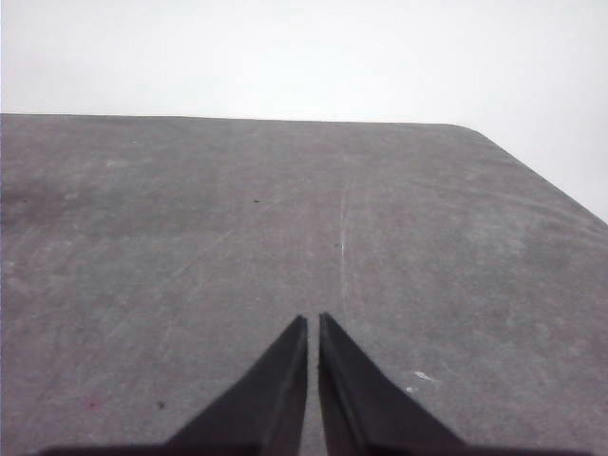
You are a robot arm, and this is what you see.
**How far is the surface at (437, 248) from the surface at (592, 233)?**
That's roughly 0.180m.

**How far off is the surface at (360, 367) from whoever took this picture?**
The camera is 0.093m from the surface at (360, 367).

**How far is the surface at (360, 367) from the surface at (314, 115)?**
0.662m or so.

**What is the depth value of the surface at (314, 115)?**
Around 0.718m.

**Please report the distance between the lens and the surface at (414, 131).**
I'd estimate 0.706m.

